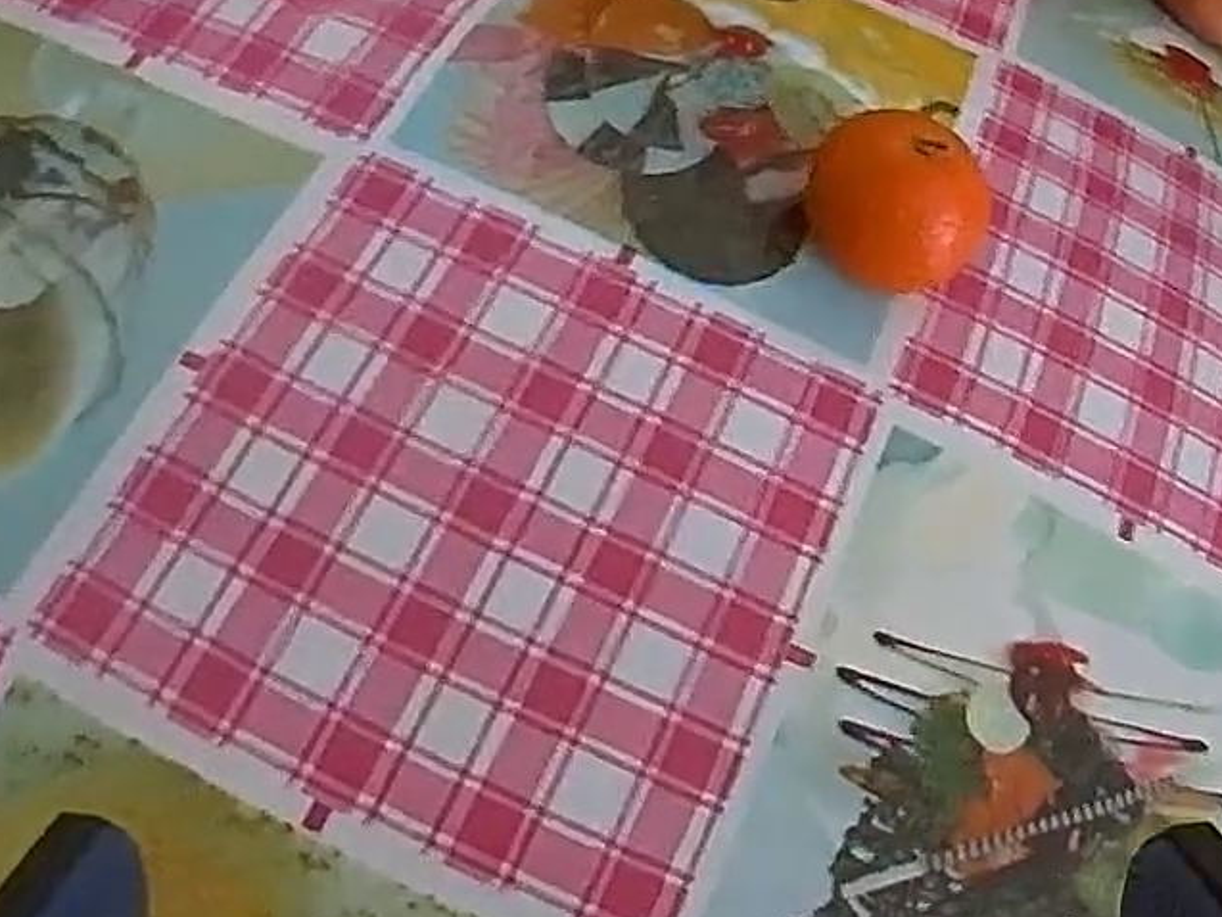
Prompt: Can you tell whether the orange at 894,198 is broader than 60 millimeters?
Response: No.

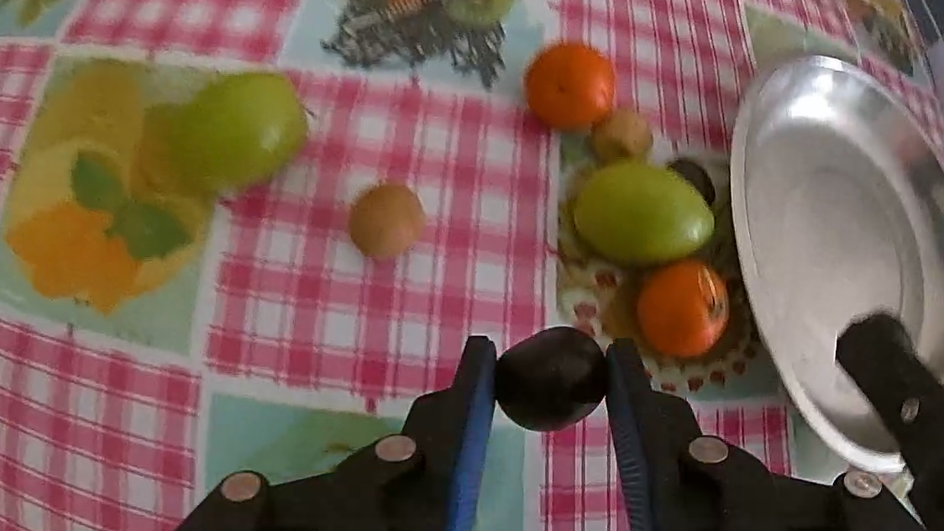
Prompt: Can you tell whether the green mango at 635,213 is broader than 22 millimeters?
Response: Yes.

